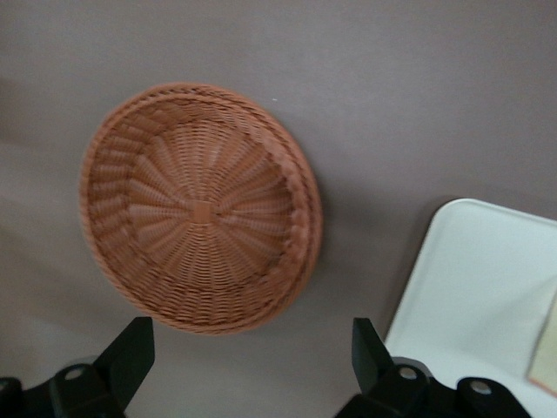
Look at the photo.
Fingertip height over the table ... 0.257 m.
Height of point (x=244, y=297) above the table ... 0.024 m.
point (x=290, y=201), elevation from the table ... 0.015 m.
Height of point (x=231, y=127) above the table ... 0.016 m.
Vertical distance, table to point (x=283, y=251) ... 0.020 m.
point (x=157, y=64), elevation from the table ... 0.000 m.
